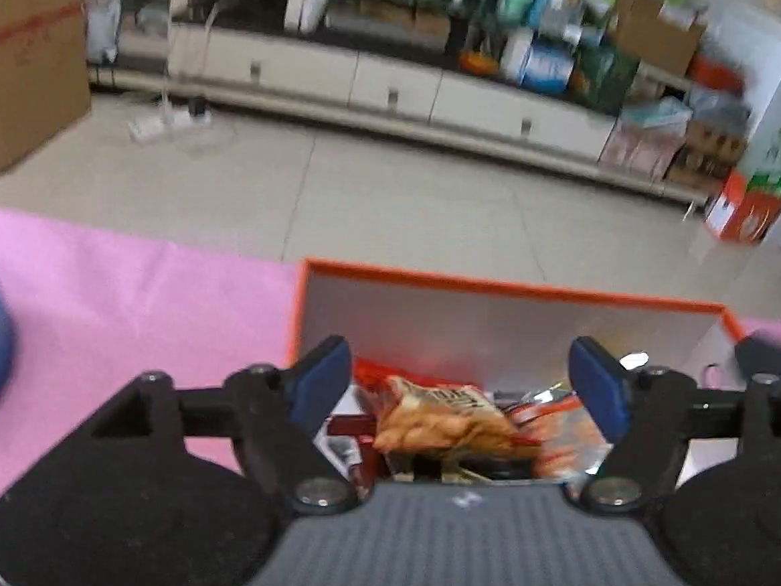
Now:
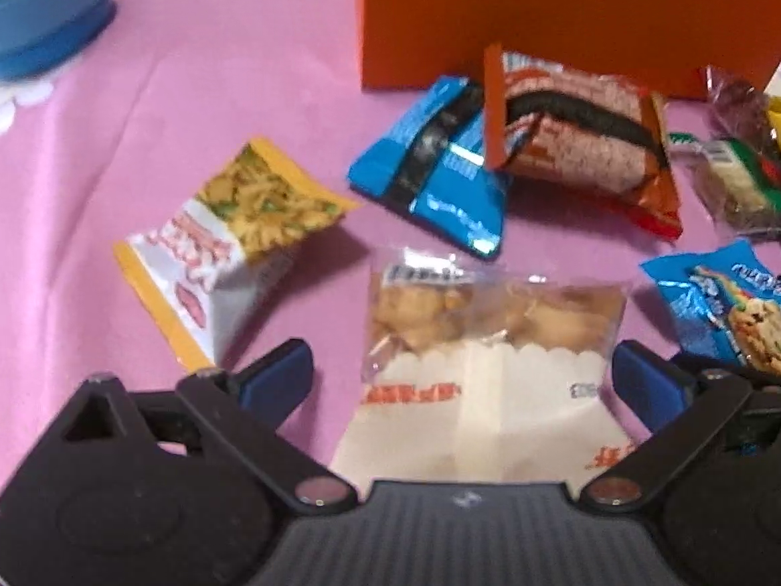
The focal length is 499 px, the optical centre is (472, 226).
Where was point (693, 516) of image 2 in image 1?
on the gripper
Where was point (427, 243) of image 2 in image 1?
out of view
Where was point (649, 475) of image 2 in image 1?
on the gripper
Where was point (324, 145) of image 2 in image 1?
out of view
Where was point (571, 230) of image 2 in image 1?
out of view
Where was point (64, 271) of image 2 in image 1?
out of view
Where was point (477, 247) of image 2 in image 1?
out of view
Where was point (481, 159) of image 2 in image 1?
out of view
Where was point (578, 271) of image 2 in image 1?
out of view
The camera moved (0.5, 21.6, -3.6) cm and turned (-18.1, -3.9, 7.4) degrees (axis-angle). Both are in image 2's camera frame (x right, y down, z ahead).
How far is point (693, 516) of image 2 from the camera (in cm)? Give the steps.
Match in image 1: it moves with the camera, so can't triangulate
Depth by eye ≈ 5.3 cm
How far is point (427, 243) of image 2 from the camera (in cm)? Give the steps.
Match in image 1: out of view, so can't triangulate
Depth by eye ≈ 20.0 cm
